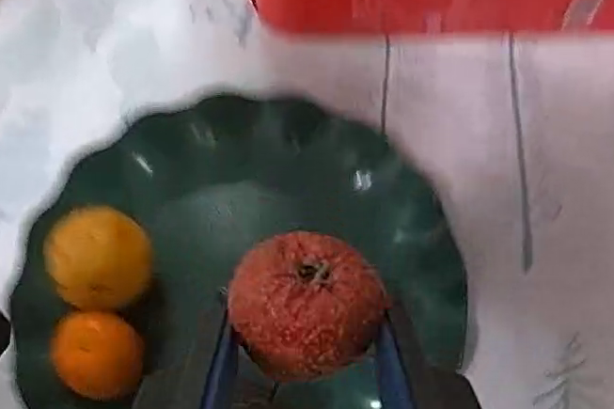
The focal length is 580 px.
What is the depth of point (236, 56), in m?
0.37
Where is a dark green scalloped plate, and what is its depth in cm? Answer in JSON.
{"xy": [221, 174], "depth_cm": 32.5}
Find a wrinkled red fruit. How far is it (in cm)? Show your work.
Position in the image: (305, 297)
Edge pixels: (267, 240), (345, 365)
Apparent size = sqrt((345 - 267)^2 + (365 - 240)^2) = 147 px
True size: about 2.9 cm
Distance from the camera = focal length * true size / apparent size = 580 * 2.9 / 147 = 11.4 cm
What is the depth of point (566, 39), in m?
0.36
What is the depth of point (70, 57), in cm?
38.8
